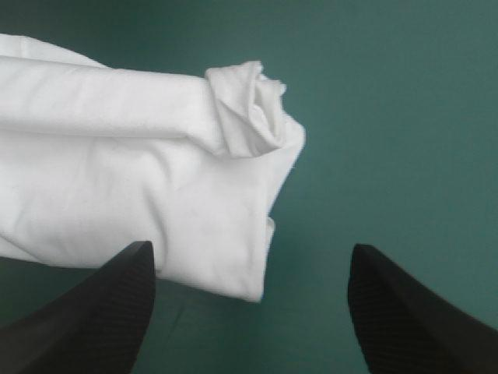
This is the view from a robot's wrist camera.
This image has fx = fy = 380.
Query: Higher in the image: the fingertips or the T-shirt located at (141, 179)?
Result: the T-shirt located at (141, 179)
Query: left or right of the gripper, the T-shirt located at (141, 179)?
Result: left
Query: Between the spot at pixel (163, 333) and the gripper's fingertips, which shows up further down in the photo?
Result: the spot at pixel (163, 333)
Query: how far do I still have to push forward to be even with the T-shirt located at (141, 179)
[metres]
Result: roughly 0.102 metres
